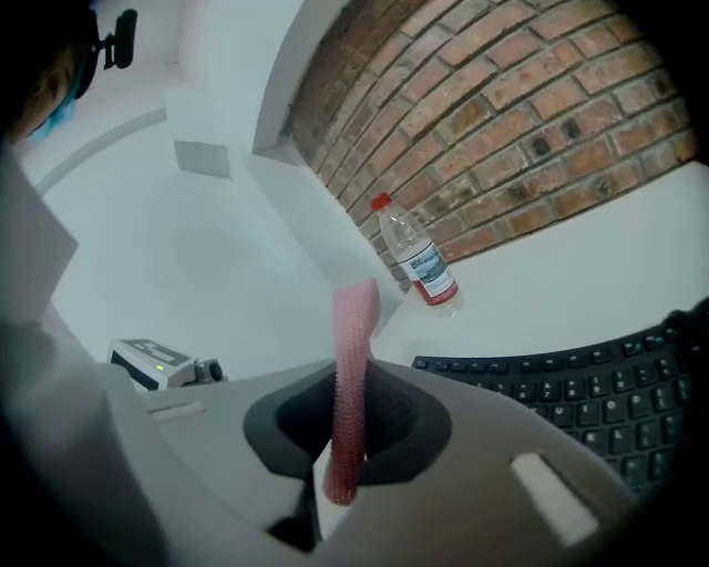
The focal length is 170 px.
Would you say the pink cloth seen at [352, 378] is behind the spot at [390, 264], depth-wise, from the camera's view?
no
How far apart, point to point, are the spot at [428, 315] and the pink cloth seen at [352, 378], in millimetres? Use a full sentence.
The real-world distance between the spot at [428, 315] and the pink cloth seen at [352, 378] is approximately 269 millimeters.
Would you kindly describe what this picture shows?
A gripper holds a strip of pink textured material above a white surface, with a red-capped plastic bottle, black keys and a brick wall nearby, and part of a person wearing a blue mask at the upper left.
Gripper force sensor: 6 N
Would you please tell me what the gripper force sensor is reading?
The gripper force sensor is reading 6 N.
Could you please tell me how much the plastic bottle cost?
Sorry, I can't tell its price.
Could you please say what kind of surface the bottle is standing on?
A plain white surface, please note.
